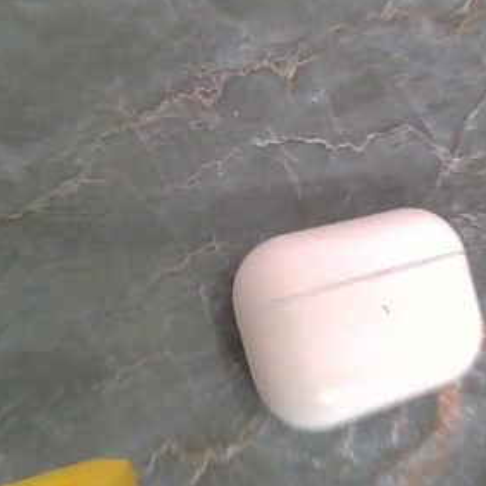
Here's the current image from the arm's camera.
A gripper closing on the lid near (324, 257) needs an opening of about 0.5 in.
The estimated length of the lid near (324, 257) is 2.1 in.
In reality, the white charging case near (359, 319) is 2.3 in wide.
